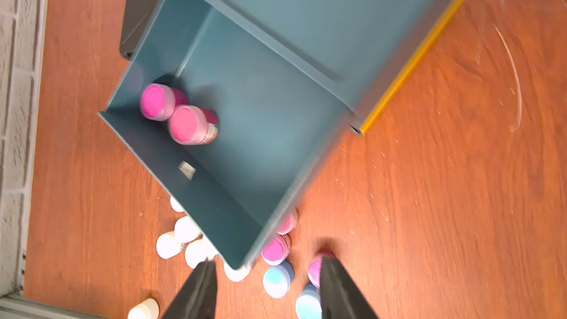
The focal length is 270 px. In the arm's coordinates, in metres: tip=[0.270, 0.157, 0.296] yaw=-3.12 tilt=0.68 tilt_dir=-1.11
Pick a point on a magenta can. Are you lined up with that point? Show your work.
Magenta can: pixel (192, 122)
Going straight down, the gripper lands at: (345, 195)
Offset right in the picture ≈ -0.117 m
Offset up in the picture ≈ 0.073 m
Picture right, in the arm's axes = (cos(yaw), sin(yaw)) = (cos(-3.12), sin(-3.12)) = (-1.000, -0.022)
Picture up, in the arm's axes = (-sin(yaw), cos(yaw)) = (0.022, -1.000)
Move = offset right × picture right + offset up × picture up = -0.117 × (-1.000, -0.022) + 0.073 × (0.022, -1.000) = (0.119, -0.070) m
New position = tip + move = (0.270, 0.157) + (0.119, -0.070) = (0.389, 0.087) m
Distance to move = √(0.119² + (-0.070)²) = 0.138 m
Lined up (within 0.02 m)? 0.138 ≥ 0.02, so no
